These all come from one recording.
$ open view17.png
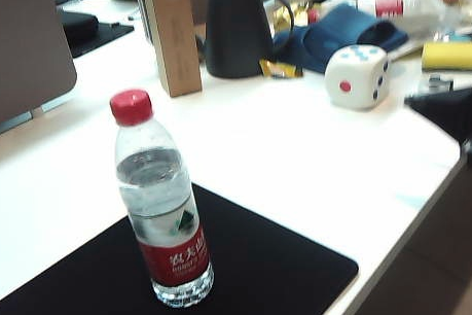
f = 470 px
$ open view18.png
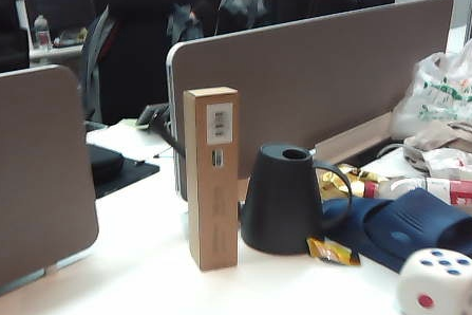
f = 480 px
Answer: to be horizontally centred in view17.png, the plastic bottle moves right.
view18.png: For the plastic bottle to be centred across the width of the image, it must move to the left.
